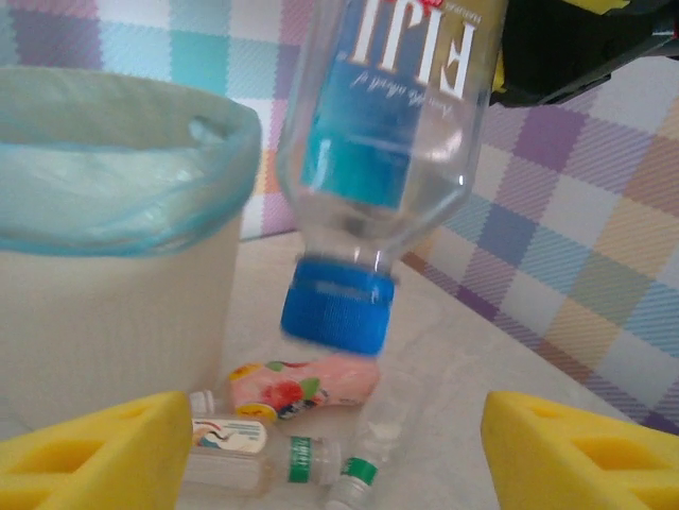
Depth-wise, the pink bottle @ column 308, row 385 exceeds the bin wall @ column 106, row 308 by 13 cm.
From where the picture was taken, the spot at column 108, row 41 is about 52 cm away.
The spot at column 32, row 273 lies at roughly 27 cm from the camera.
